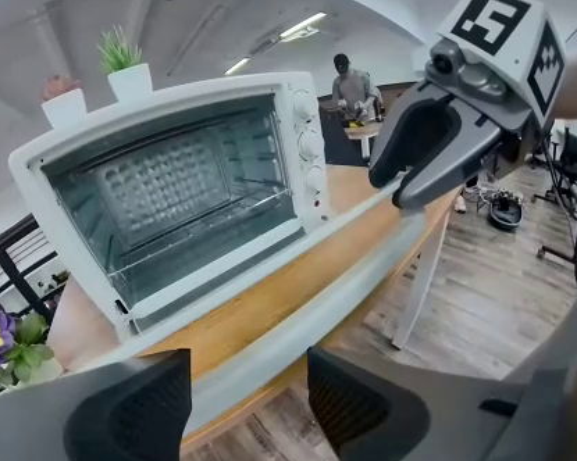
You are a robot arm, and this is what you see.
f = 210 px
Query: What is the depth value of point (275, 215)? Answer in inches. Reply in plain English.
Result: Approximately 16 in.
Query: Distance of point (82, 338) from the lens? Answer in inches. Reply in plain English.
Result: Close to 8 in.
Query: Point (387, 207) from point (275, 215), distance? Answer in inches. Reply in plain English.
Result: 9 in or so.
Query: So how far away from us is point (398, 90) in this picture? Answer in inches. Reply in plain English.
Result: 149 in.
